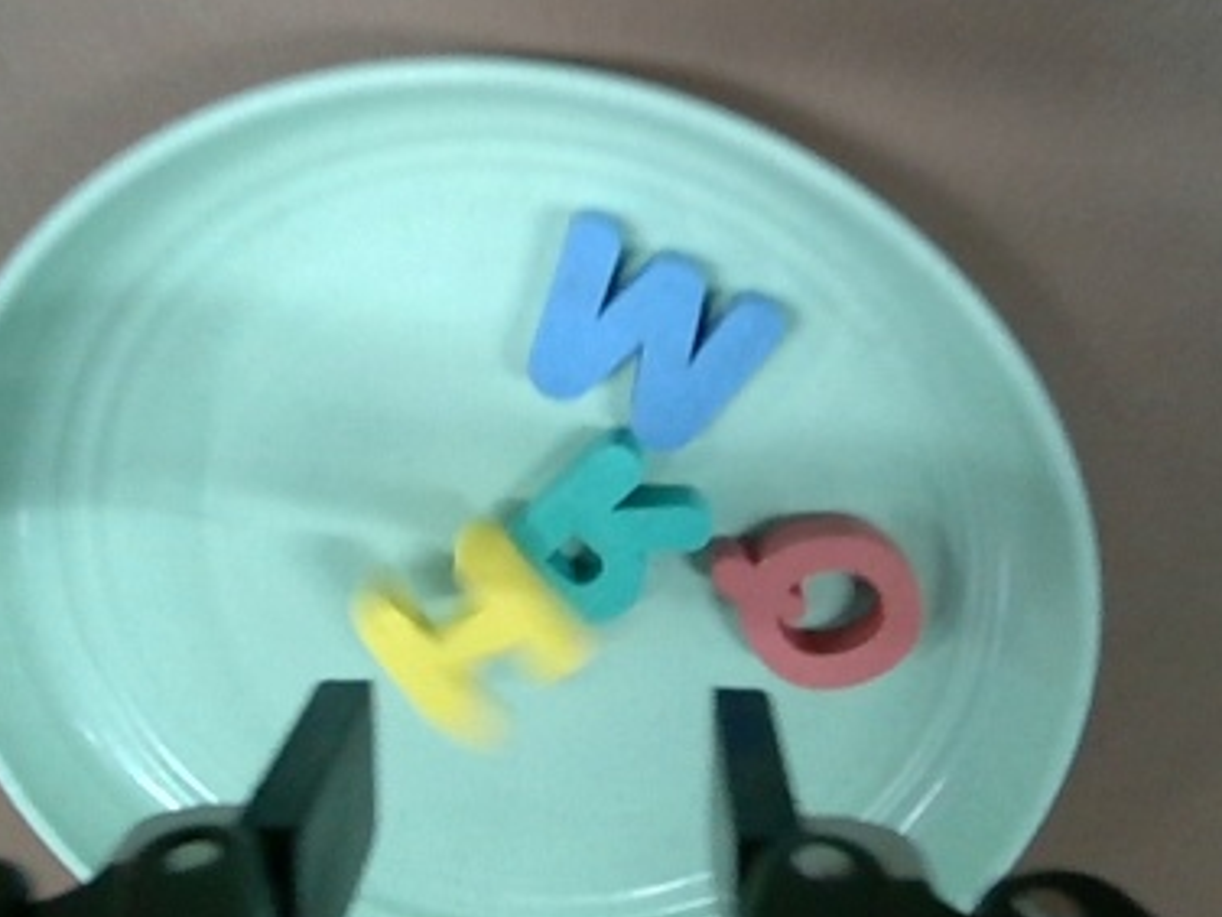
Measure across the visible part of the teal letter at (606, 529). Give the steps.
True size: about 2.6 cm
Edges: (550, 579), (658, 486)
Apparent size = sqrt((658 - 550)^2 + (579 - 486)^2) = 143 px
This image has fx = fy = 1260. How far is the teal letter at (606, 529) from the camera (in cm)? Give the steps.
Distance from the camera = focal length * true size / apparent size = 1260 * 2.6 / 143 = 22.9 cm
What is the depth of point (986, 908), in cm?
10.9
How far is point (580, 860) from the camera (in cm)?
25.3
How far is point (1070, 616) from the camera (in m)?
0.205
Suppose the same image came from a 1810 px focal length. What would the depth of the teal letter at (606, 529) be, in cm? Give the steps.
Distance from the camera = focal length * true size / apparent size = 1810 * 2.6 / 143 = 32.9 cm
